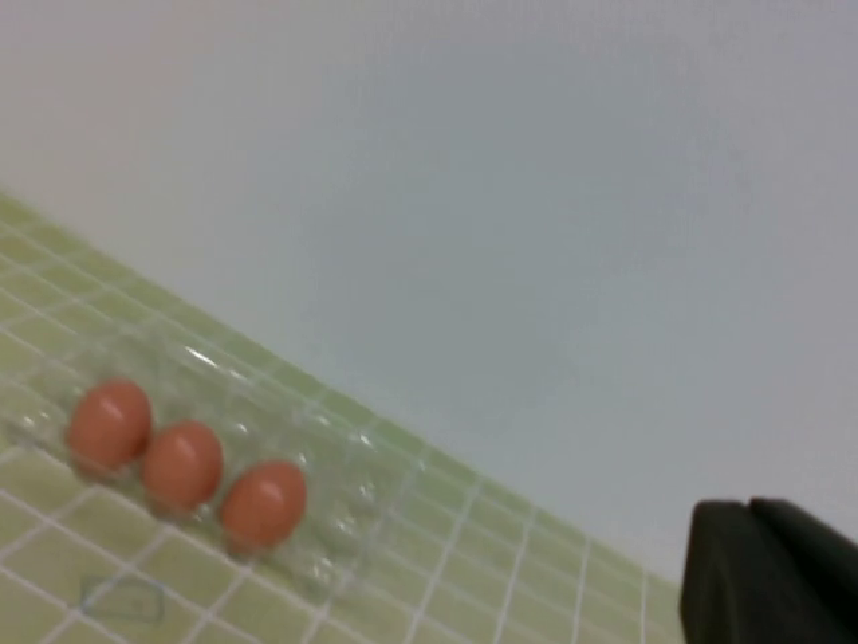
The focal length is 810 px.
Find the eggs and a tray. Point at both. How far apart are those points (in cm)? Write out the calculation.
Eggs: at (182, 463), depth ≈ 41.9 cm
Tray: at (337, 444), depth ≈ 57.5 cm
Difference in the image plane ≈ 6.2 cm
Depth difference = 57.5 - 41.9 = 15.6 cm
Distance = sqrt(difference in the image plane^2 + depth difference^2) = sqrt(6.2^2 + 15.6^2) = 16.8 cm
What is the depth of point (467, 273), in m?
0.614
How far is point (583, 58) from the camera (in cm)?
54.6
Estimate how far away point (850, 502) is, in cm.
58.7
